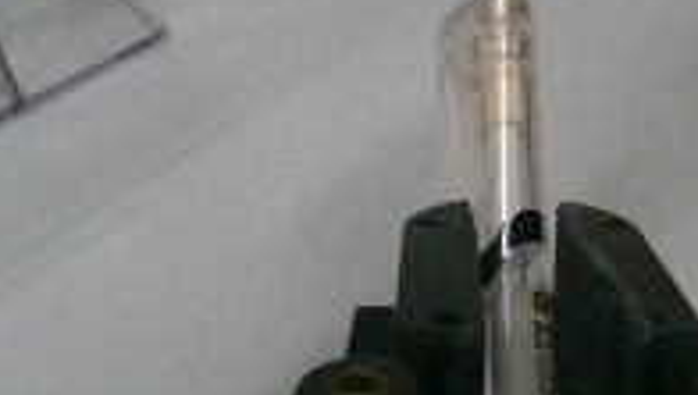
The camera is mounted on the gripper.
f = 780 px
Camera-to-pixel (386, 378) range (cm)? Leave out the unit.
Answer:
7.1
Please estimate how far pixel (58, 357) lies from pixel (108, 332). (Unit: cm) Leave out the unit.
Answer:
1.0
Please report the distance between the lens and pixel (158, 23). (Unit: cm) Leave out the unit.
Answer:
21.0
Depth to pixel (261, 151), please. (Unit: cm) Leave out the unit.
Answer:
18.5
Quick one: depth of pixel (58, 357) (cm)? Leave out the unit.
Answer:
15.1
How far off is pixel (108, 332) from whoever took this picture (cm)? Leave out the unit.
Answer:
15.4
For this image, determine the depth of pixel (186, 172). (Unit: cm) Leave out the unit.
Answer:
18.1
